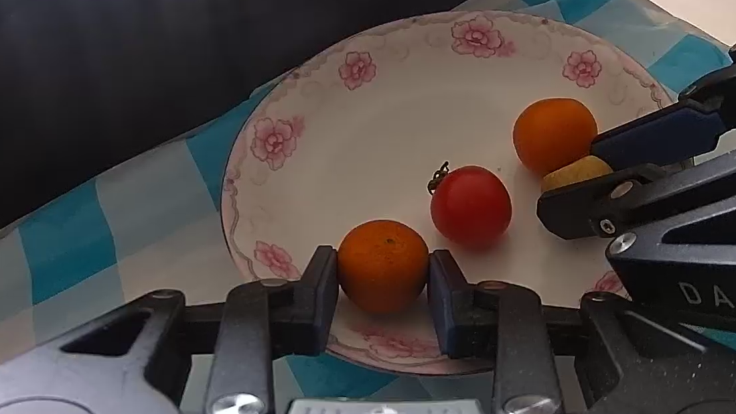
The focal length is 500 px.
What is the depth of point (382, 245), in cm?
13.4
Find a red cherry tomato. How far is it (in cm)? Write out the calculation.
Location: (469, 203)
Edge pixels: (468, 248), (474, 165)
Size in the image = √((474 - 468)² + (248 - 165)²) = 83 px
Real size ≈ 2.9 cm
Distance = focal length × real size / size in the image = 500 × 2.9 / 83 = 17.5 cm
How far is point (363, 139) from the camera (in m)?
0.222
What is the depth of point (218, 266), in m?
0.197
